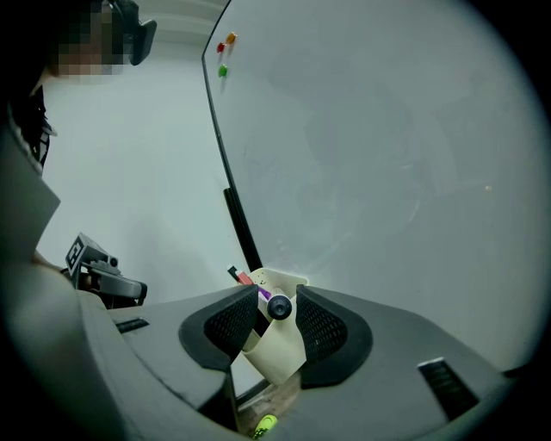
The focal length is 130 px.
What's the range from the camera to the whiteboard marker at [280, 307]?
About 84 mm
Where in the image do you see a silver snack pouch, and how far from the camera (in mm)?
Not in this picture
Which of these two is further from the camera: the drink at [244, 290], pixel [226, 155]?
Drink not found
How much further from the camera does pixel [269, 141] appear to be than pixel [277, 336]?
About 35 mm
